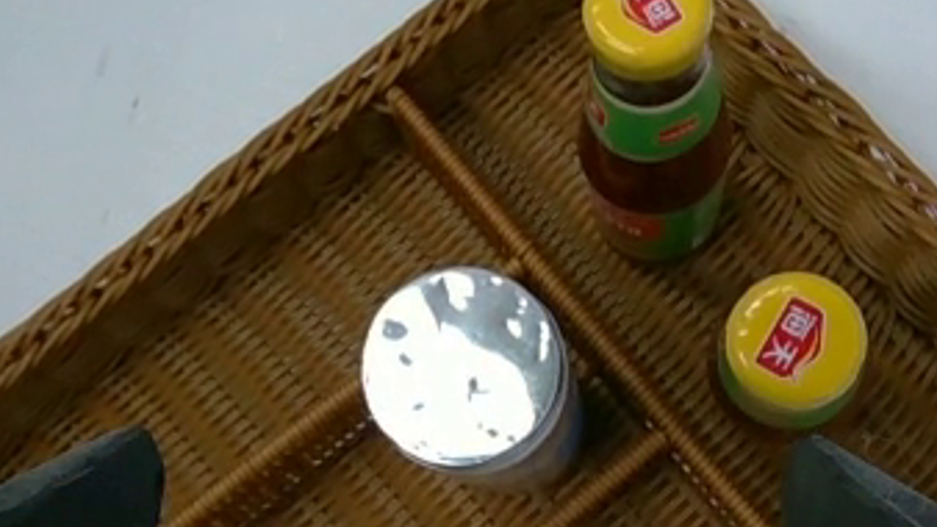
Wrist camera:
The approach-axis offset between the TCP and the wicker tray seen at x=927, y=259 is 20 cm.
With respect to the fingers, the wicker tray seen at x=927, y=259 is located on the right.
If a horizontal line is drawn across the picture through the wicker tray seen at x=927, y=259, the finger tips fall below it.
